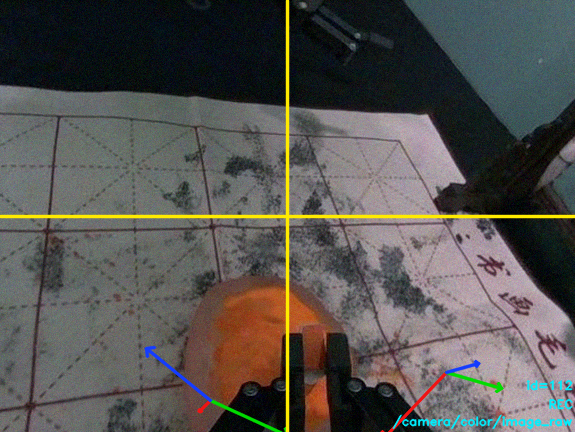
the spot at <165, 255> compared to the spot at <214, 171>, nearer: The spot at <165, 255>.
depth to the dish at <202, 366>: 22.6 centimetres.
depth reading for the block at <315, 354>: 15.5 centimetres.
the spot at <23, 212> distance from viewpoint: 26.9 centimetres.
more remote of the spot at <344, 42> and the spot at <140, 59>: The spot at <140, 59>.
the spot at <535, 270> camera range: 36.2 centimetres.
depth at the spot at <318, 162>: 37.5 centimetres.
